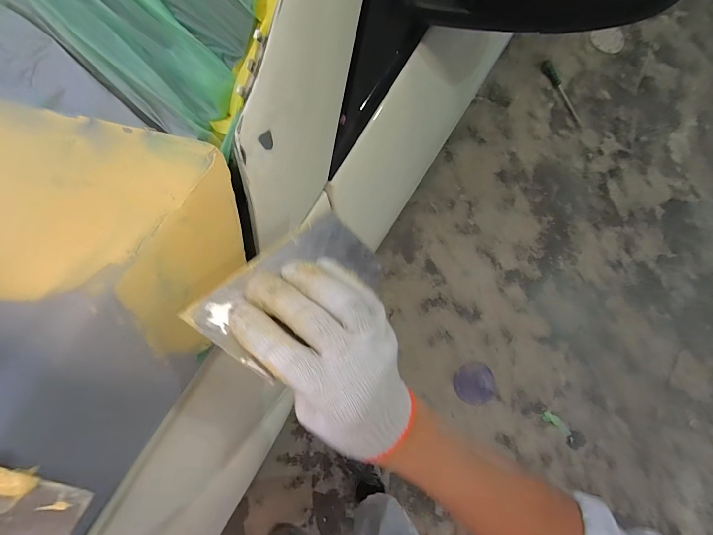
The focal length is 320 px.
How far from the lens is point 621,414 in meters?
1.130

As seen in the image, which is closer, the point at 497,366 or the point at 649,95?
the point at 497,366

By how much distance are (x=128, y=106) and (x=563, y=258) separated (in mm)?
1364

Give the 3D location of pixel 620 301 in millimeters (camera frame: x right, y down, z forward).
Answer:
(982, 125, 1207)

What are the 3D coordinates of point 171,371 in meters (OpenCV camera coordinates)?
(-0.150, 0.084, 0.264)

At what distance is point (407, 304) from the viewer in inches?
44.85

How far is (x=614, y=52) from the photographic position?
4.430 feet

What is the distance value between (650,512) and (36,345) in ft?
5.468

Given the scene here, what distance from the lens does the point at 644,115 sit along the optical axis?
1.301 metres

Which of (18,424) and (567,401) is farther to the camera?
(567,401)

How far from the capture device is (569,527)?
0.250 meters

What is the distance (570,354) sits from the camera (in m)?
1.164

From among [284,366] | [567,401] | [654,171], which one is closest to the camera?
[284,366]

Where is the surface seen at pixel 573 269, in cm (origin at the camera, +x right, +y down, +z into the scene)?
(81.0, 0.6, 121.2)

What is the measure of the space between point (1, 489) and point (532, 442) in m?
1.319

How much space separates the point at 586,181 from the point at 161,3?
4.862 ft

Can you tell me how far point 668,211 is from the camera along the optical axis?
1282 mm

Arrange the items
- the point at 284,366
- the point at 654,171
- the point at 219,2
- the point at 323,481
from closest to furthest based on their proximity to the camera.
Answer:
the point at 284,366
the point at 219,2
the point at 323,481
the point at 654,171

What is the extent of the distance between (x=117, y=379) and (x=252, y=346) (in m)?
0.115

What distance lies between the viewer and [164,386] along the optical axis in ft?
0.864

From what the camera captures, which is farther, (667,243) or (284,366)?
(667,243)

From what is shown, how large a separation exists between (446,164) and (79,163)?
1.158 metres

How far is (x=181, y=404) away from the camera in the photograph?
31.7cm
